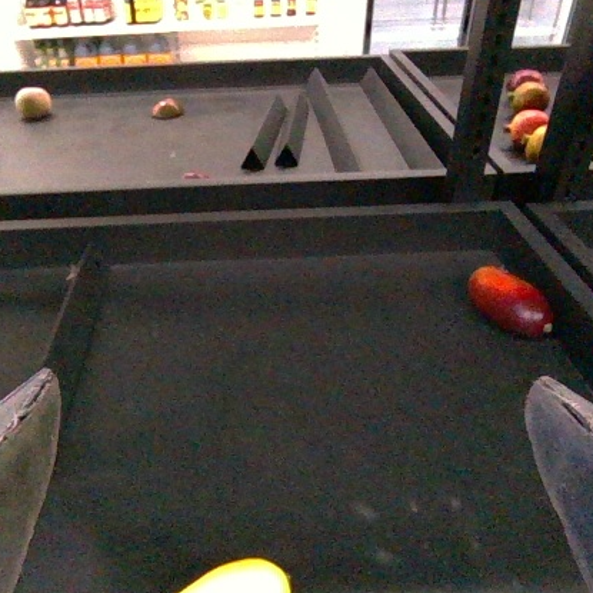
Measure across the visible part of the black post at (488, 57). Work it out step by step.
True size ≈ 5.5 cm
Edge pixels: (468, 53), (510, 62)
Size in the image = √((510 - 468)² + (62 - 53)²) = 43 px
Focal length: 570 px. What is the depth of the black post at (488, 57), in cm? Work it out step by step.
Distance from the camera = focal length · true size / size in the image = 570 · 5.5 / 43 = 72.9 cm
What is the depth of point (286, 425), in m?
0.601
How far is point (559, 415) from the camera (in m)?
0.090
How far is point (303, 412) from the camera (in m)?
0.615
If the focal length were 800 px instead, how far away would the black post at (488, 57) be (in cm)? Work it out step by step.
Distance from the camera = focal length · true size / size in the image = 800 · 5.5 / 43 = 102.3 cm
